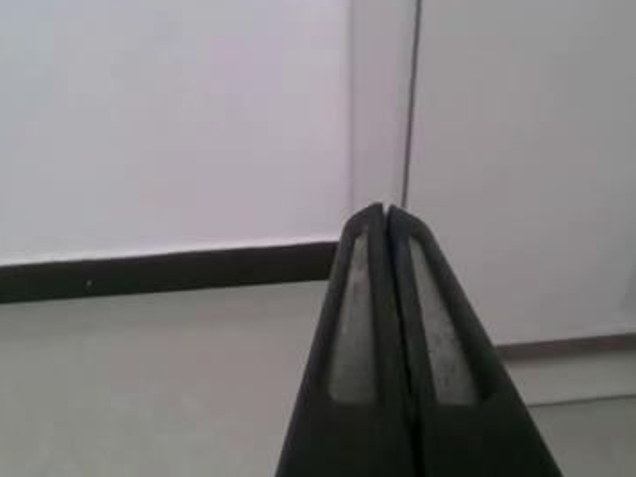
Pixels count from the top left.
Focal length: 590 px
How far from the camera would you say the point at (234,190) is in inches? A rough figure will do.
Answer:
33
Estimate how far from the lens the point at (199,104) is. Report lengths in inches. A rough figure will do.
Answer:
30
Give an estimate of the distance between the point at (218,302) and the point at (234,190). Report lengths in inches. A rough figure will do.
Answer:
7
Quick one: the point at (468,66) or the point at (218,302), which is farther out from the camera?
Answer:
point at (218,302)
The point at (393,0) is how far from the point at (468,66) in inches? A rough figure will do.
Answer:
3
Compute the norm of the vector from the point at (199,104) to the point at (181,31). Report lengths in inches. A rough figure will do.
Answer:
4
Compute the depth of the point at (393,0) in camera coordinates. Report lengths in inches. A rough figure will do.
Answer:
16
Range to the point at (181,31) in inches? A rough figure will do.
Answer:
28
